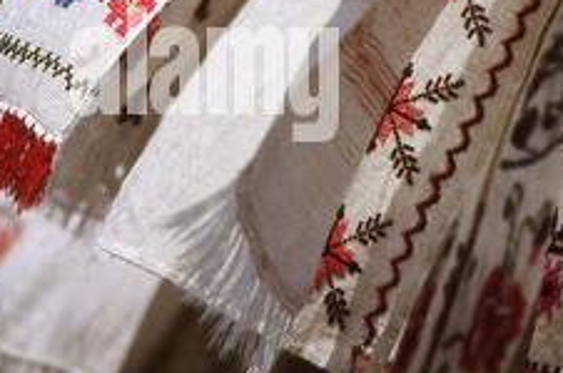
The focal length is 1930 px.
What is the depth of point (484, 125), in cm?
287.4
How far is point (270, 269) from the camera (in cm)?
253.9
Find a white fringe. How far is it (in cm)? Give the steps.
Position in the image: (215, 282)
Endpoints: (125, 207), (275, 361)
Apparent span = √((275 − 125)² + (361 − 207)²) = 215 px
Actual span ≈ 28.0 cm
Distance from the camera = focal length × actual span / apparent span = 1930 × 28.0 / 215 = 251.3 cm
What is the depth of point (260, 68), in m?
2.58
